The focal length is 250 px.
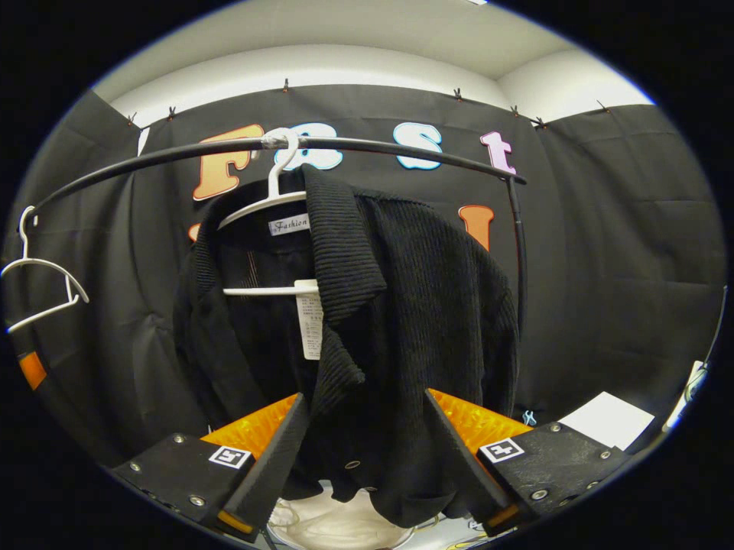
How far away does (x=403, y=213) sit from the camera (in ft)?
0.62

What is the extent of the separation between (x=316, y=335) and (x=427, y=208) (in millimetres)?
167

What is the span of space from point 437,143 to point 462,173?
0.17 m

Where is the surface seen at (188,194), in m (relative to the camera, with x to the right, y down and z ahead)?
(-0.679, -0.358, 0.695)

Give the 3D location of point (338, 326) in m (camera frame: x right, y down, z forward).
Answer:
(-0.019, 0.040, 0.161)

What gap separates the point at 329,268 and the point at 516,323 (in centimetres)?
15.8

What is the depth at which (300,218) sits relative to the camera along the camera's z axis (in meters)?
0.23

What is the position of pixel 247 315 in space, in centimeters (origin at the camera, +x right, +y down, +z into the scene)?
(-13.0, 5.0, 23.9)

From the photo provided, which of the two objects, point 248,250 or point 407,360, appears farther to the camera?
point 248,250

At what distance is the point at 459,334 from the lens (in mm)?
178

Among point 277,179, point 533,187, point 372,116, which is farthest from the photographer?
point 533,187

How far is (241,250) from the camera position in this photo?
247mm

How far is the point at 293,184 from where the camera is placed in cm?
22.6

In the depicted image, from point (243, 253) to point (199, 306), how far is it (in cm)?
8.9

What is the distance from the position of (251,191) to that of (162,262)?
78.8cm

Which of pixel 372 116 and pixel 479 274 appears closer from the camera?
pixel 479 274

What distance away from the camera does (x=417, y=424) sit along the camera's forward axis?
7.05 inches

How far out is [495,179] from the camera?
90.3 centimetres

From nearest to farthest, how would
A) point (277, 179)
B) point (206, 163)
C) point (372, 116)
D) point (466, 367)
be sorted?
point (466, 367), point (277, 179), point (206, 163), point (372, 116)

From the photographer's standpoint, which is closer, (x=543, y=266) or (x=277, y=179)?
(x=277, y=179)

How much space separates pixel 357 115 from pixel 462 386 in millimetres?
1056

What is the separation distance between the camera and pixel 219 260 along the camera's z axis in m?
0.25

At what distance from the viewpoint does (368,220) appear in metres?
0.20
